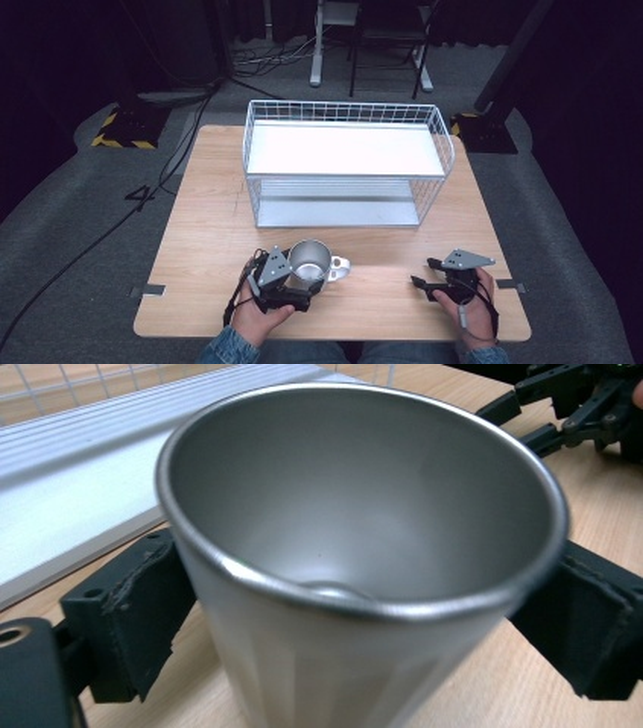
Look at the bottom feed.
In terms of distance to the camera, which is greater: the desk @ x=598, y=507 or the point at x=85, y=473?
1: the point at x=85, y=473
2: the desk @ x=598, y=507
2
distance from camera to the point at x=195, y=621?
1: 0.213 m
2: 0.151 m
2
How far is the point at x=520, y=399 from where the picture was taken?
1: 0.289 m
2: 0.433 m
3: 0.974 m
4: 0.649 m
1
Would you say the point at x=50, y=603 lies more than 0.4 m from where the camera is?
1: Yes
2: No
2
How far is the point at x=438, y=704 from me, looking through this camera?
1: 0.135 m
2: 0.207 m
1
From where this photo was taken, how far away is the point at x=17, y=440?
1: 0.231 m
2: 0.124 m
1
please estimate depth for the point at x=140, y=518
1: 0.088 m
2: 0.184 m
2
